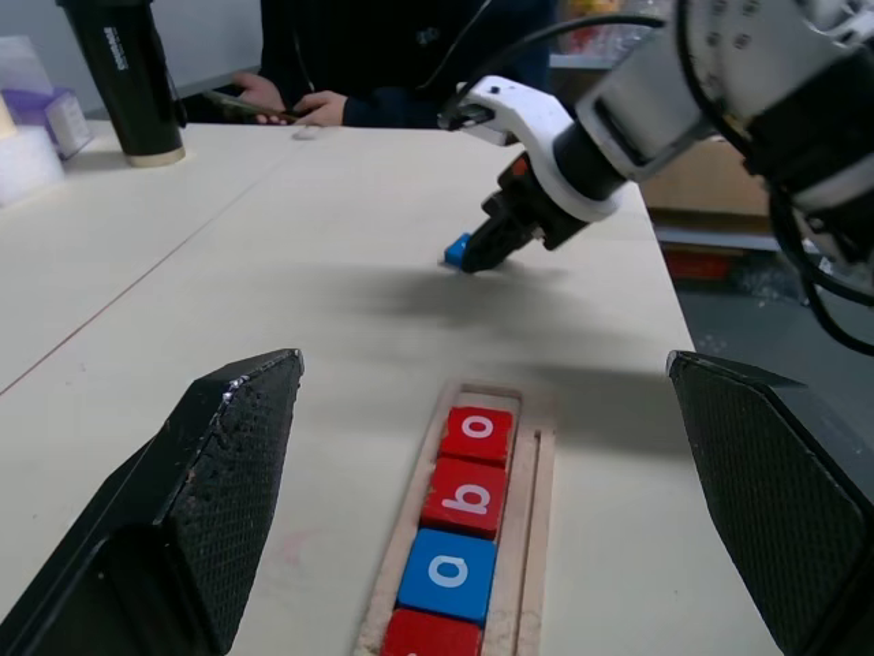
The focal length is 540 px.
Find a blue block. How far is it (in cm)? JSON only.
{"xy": [451, 567], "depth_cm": 20.5}
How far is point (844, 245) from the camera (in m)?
0.25
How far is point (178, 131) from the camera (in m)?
0.67
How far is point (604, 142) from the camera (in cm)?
29.9
